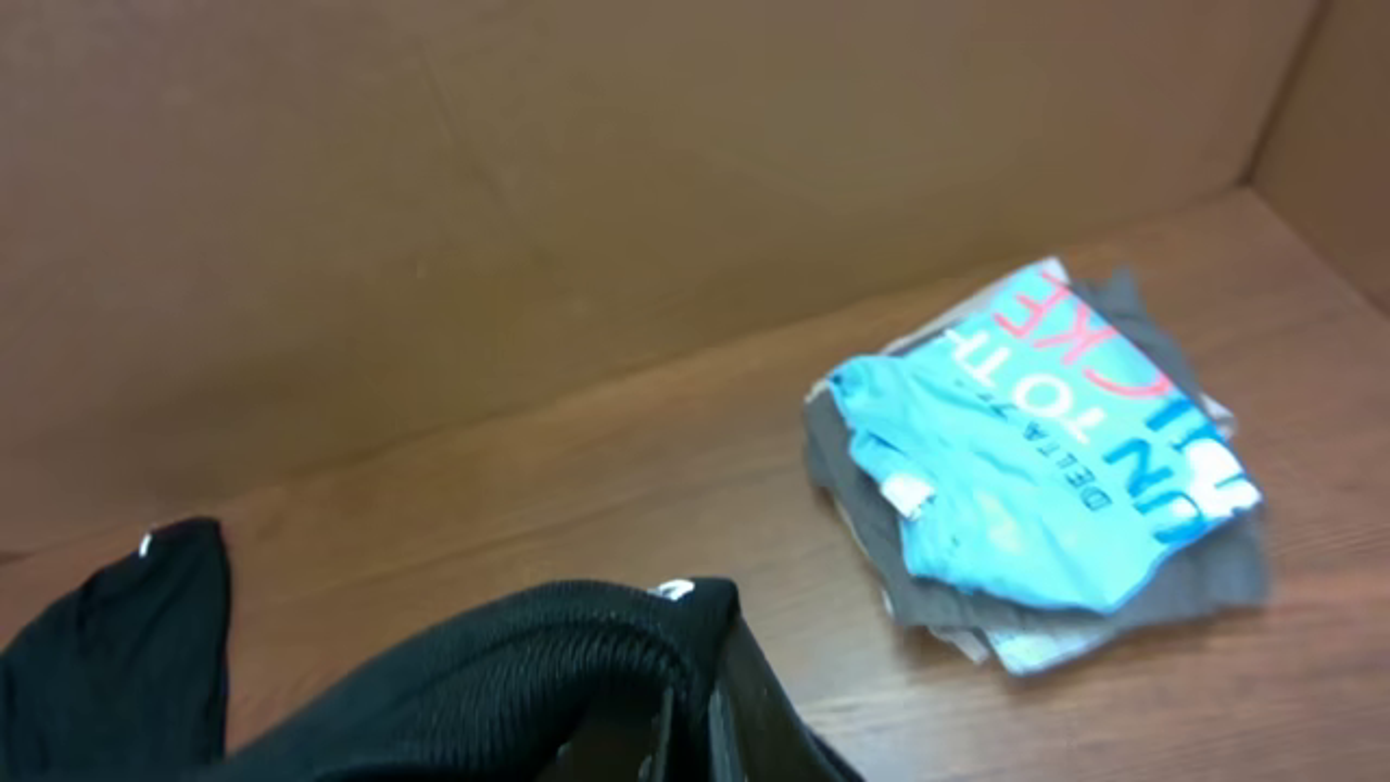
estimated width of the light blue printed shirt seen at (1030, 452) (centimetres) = 20.9
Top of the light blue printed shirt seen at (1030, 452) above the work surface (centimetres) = 13.3
